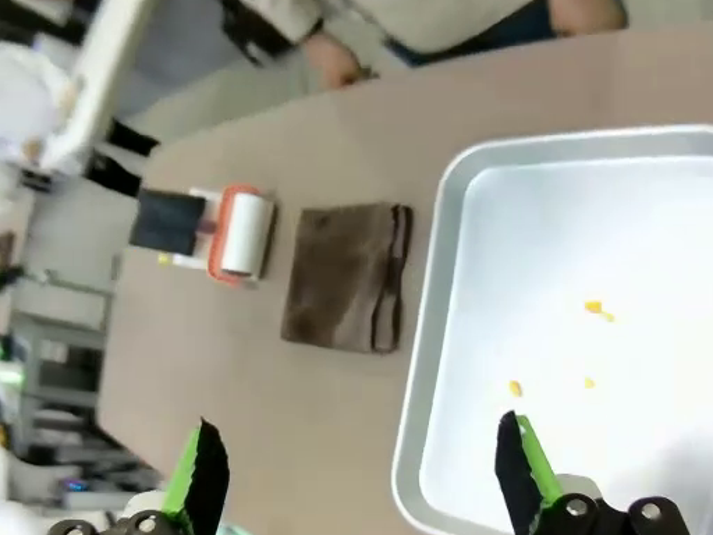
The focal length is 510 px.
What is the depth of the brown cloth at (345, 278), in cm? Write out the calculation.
True size ≈ 16.0 cm
Opposite edges: (338, 349), (354, 206)
Size in the image = sqrt((354 - 338)^2 + (349 - 206)^2) = 144 px
Distance = focal length * true size / size in the image = 510 * 16.0 / 144 = 56.7 cm
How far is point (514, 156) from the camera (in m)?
0.445
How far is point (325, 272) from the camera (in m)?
0.579
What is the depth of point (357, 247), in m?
0.548
